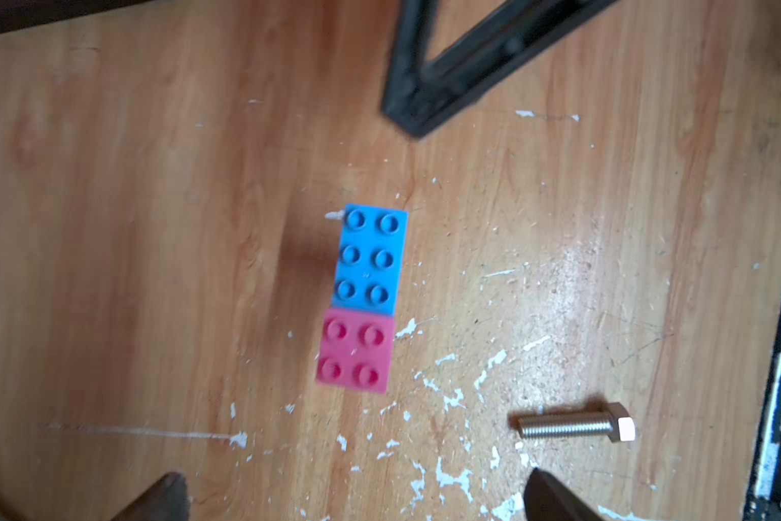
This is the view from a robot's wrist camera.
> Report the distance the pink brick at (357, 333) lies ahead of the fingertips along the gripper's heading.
6.4 cm
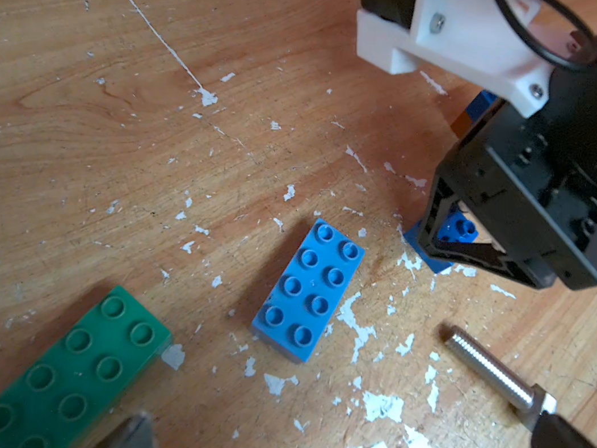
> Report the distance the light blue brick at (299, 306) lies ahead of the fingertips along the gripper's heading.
8.6 cm
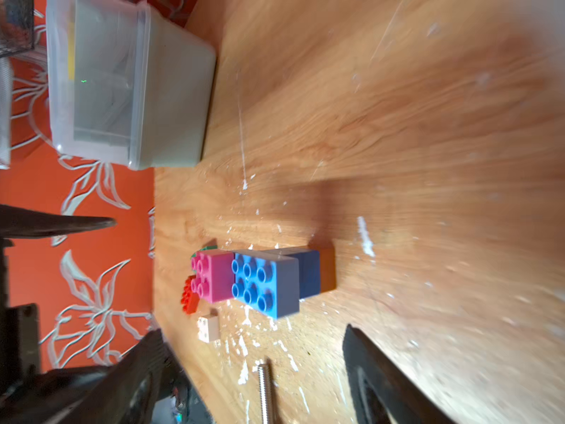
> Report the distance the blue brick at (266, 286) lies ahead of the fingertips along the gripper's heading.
4.8 cm
